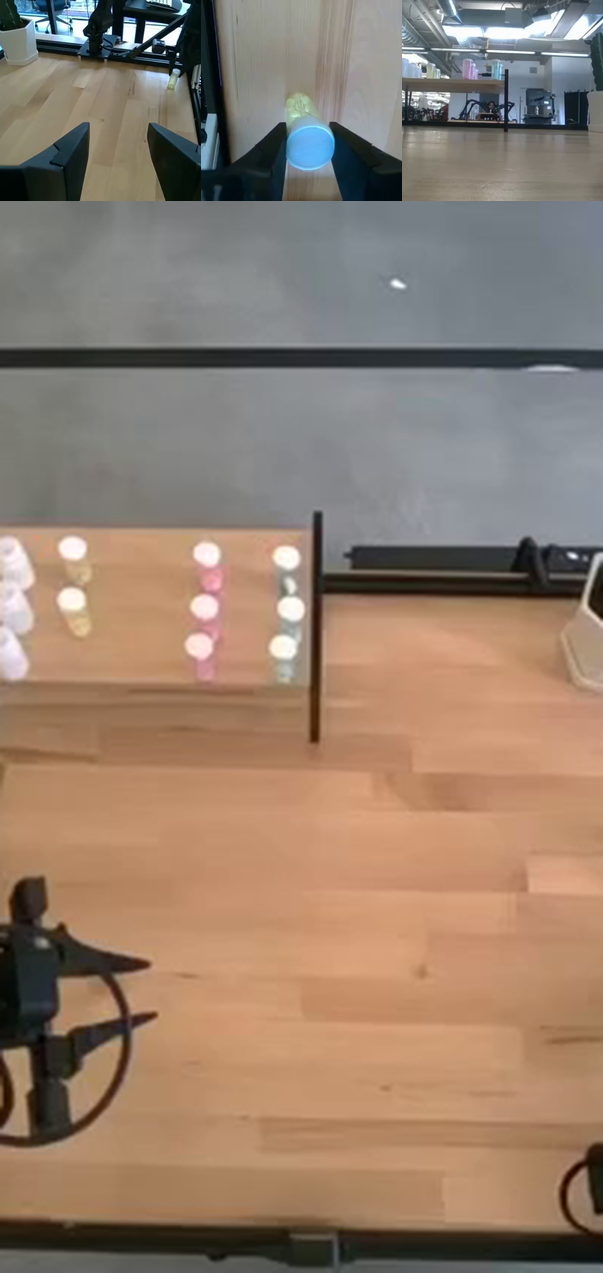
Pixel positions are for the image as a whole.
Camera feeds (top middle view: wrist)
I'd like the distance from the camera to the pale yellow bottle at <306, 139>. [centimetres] It's roughly 9.0 centimetres from the lens.
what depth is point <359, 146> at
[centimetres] That's 7.7 centimetres.
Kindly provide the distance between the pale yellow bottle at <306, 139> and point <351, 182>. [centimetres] Looks like 2.7 centimetres.
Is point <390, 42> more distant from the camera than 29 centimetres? no
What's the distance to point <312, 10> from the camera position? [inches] 5.2 inches.
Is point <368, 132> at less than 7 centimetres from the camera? no
